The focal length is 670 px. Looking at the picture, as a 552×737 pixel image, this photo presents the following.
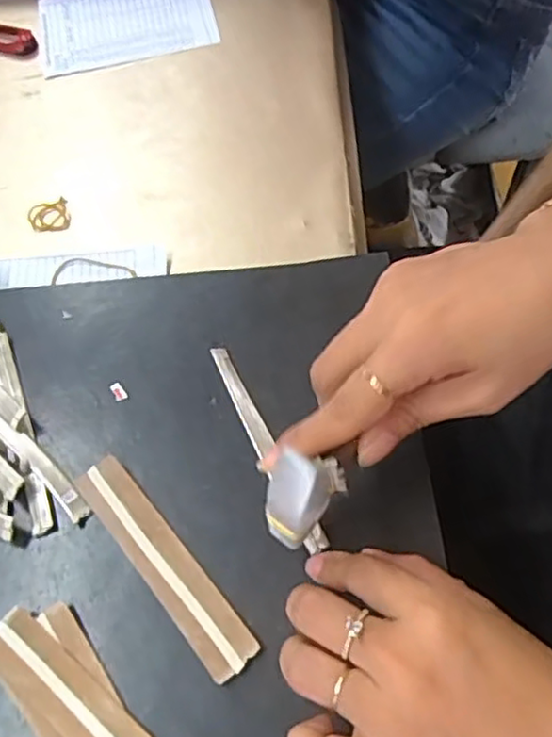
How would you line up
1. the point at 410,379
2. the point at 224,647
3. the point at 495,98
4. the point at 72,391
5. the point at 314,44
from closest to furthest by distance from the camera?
1. the point at 410,379
2. the point at 224,647
3. the point at 72,391
4. the point at 314,44
5. the point at 495,98

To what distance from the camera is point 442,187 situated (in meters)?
1.125

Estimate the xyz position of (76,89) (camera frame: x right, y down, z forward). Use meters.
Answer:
(-0.156, -0.219, 0.522)

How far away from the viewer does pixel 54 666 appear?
1.005ft

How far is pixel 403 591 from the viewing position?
0.266 m

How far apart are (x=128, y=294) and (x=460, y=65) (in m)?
0.461

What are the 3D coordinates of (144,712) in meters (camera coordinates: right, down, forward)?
(-0.059, 0.152, 0.300)

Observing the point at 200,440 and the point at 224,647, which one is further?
the point at 200,440

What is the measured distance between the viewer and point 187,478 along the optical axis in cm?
34.7

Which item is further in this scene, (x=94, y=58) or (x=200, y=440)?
(x=94, y=58)

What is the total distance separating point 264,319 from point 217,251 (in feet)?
0.263

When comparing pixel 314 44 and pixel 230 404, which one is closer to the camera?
pixel 230 404

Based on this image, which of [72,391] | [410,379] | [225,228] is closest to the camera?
[410,379]

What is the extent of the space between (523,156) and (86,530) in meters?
0.662

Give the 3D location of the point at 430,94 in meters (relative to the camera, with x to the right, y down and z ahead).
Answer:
(0.155, -0.277, 0.674)

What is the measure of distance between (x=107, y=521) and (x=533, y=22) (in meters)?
0.629

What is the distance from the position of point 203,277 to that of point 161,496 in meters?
0.136

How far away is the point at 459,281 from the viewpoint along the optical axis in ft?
0.866

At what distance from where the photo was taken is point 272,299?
15.67 inches

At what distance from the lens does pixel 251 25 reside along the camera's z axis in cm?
54.7

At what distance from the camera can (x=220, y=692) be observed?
29.9 cm

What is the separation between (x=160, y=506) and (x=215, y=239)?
0.189 meters

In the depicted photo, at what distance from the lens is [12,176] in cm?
48.3
